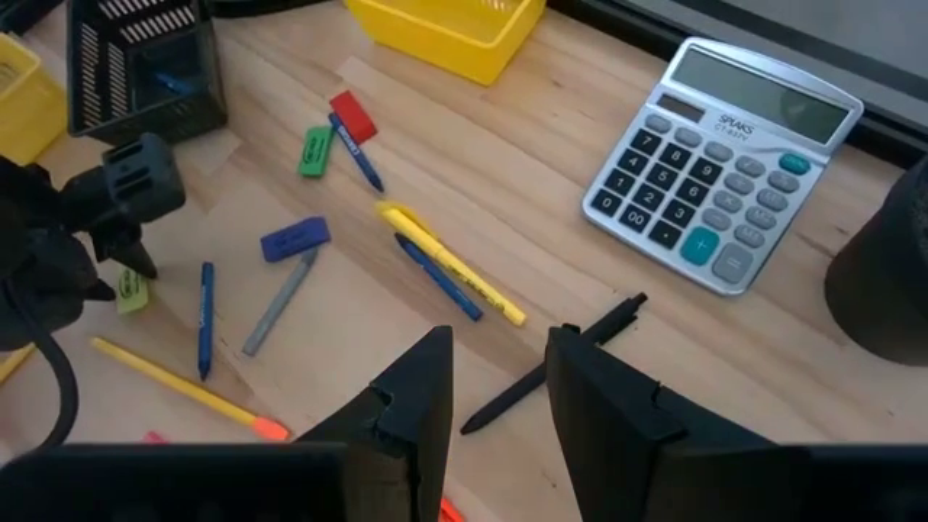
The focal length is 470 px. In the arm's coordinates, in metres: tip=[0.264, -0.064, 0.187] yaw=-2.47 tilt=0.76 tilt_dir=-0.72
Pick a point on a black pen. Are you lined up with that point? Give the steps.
Black pen: pixel (619, 318)
Going straight down, the gripper lands at: (532, 414)
Gap right in the picture: about 0.059 m
Gap up in the picture: about 0.058 m
Picture right, in the arm's axes = (cos(yaw), sin(yaw)) = (cos(-2.47), sin(-2.47)) = (-0.783, -0.622)
Picture up, in the arm's axes = (-sin(yaw), cos(yaw)) = (0.622, -0.783)
Move = gap right * picture right + gap up * picture up = 0.059 * (-0.783, -0.622) + 0.058 * (0.622, -0.783) = (-0.010, -0.082) m
New position = tip + move = (0.264, -0.064) + (-0.010, -0.082) = (0.254, -0.146) m
Length of the move = sqrt((-0.010)^2 + (-0.082)^2) = 0.083 m
Lined up (within 0.02 m)? 0.083 >= 0.02, so no
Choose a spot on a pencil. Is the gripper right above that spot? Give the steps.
Pencil: pixel (271, 429)
Going straight down, the gripper lands at: (532, 414)
Gap right in the picture: about -0.167 m
Gap up in the picture: about -0.009 m
Picture right, in the arm's axes = (cos(yaw), sin(yaw)) = (cos(-2.47), sin(-2.47)) = (-0.783, -0.622)
Picture up, in the arm's axes = (-sin(yaw), cos(yaw)) = (0.622, -0.783)
Move = gap right * picture right + gap up * picture up = -0.167 * (-0.783, -0.622) + (-0.009) * (0.622, -0.783) = (0.125, 0.111) m
New position = tip + move = (0.264, -0.064) + (0.125, 0.111) = (0.389, 0.047) m
Length of the move = sqrt(0.125^2 + 0.111^2) = 0.167 m
Lined up (within 0.02 m)? 0.167 >= 0.02, so no
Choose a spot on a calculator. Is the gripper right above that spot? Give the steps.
Calculator: pixel (743, 123)
Going straight down, the gripper lands at: (532, 414)
Gap right in the picture: about 0.151 m
Gap up in the picture: about 0.182 m
Picture right, in the arm's axes = (cos(yaw), sin(yaw)) = (cos(-2.47), sin(-2.47)) = (-0.783, -0.622)
Picture up, in the arm's axes = (-sin(yaw), cos(yaw)) = (0.622, -0.783)
Move = gap right * picture right + gap up * picture up = 0.151 * (-0.783, -0.622) + 0.182 * (0.622, -0.783) = (-0.005, -0.236) m
New position = tip + move = (0.264, -0.064) + (-0.005, -0.236) = (0.259, -0.300) m
Length of the move = sqrt((-0.005)^2 + (-0.236)^2) = 0.236 m
Lined up (within 0.02 m)? 0.236 >= 0.02, so no
